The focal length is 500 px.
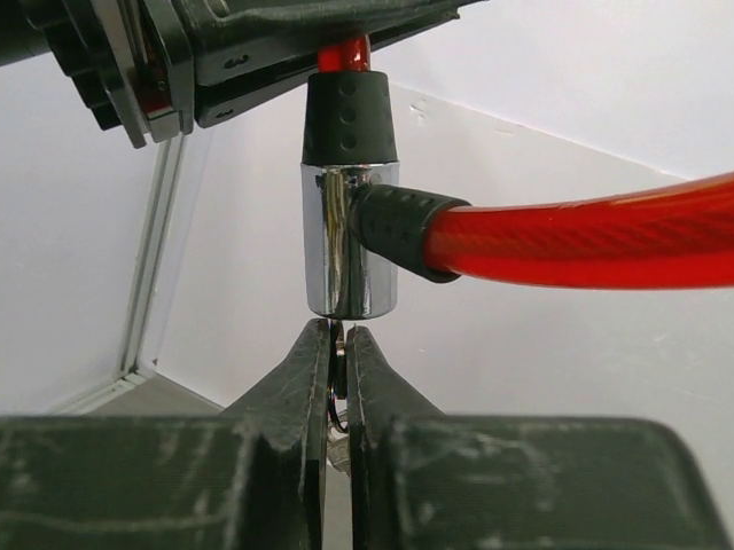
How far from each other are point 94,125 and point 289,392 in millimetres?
688

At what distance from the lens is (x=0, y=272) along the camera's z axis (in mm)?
589

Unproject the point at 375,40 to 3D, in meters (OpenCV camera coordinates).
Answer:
(0.002, -0.061, 0.130)

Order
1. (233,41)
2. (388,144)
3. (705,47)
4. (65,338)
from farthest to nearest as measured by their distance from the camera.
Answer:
(65,338) > (705,47) > (388,144) > (233,41)

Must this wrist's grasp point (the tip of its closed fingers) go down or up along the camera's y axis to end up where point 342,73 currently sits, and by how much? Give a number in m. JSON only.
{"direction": "up", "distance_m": 0.065}

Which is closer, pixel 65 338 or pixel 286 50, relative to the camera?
pixel 286 50

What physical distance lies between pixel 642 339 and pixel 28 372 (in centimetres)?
85.9

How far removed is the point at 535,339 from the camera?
70.9cm

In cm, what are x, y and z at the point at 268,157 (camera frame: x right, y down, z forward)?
(-15.3, -18.3, 76.6)

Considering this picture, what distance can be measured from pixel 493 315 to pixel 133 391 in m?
0.596

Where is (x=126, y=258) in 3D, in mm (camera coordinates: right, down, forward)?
(-396, -27, 798)

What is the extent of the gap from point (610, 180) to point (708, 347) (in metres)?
0.250

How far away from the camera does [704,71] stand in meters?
0.610

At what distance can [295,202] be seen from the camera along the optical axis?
768mm

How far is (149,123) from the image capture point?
0.109 meters

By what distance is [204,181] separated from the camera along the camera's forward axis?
80.3 cm

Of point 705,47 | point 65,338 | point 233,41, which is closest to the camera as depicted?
point 233,41

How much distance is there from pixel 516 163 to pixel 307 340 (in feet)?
2.027

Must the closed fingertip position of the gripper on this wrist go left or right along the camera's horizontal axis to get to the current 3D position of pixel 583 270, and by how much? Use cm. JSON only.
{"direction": "right", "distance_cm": 4.1}

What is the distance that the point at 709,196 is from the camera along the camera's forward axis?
2.45 inches

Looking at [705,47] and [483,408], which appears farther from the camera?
[483,408]

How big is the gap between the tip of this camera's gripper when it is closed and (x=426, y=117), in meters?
0.606

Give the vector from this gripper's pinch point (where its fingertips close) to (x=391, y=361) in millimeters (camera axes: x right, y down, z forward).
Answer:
(46, 117, 622)

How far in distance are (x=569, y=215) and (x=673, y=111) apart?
67.8cm

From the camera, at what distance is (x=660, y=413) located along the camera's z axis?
680 millimetres

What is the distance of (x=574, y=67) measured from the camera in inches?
25.34

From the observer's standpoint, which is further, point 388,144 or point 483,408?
point 483,408
